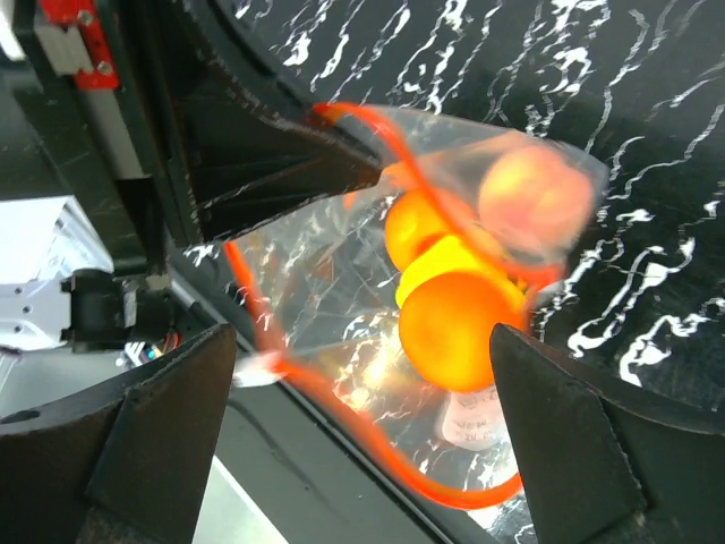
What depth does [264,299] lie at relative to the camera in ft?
1.679

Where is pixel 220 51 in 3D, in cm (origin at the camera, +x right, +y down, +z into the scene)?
(-3.6, -5.5, 10.7)

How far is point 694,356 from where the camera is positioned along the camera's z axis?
0.326 m

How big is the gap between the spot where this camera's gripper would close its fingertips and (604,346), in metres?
0.282

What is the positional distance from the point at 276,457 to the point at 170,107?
44.0 centimetres

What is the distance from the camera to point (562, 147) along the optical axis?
14.99 inches

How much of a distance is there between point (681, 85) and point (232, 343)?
1.295 ft

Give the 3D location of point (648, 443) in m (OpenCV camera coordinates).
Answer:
(0.043, 0.025, 0.067)

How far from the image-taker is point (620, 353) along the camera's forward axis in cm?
34.7

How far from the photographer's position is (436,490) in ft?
1.321

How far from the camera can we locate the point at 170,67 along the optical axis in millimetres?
109

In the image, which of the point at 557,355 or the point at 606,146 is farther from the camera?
the point at 606,146

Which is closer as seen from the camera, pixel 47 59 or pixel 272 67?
pixel 47 59

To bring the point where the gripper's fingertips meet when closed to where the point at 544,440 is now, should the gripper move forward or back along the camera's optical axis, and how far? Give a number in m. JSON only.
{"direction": "back", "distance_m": 0.043}

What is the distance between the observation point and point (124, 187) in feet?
0.451

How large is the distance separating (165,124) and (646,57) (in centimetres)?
39.8

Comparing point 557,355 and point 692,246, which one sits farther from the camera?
point 692,246

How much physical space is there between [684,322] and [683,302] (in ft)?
0.050

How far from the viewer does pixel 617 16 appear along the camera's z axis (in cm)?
37.2

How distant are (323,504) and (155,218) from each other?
1.288 ft

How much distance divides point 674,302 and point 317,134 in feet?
1.044

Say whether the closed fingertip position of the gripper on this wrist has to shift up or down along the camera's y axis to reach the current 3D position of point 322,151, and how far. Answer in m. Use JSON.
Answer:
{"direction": "up", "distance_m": 0.065}

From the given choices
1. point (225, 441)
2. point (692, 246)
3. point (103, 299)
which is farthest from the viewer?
point (225, 441)

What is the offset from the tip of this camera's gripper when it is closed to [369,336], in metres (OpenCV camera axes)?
(0.005, 0.040, 0.297)

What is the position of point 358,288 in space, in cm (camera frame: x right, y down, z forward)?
(-0.9, 1.2, 45.7)

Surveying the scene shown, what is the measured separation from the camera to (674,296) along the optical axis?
1.099ft

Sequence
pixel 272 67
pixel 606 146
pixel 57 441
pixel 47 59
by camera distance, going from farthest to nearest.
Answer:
pixel 606 146, pixel 272 67, pixel 47 59, pixel 57 441
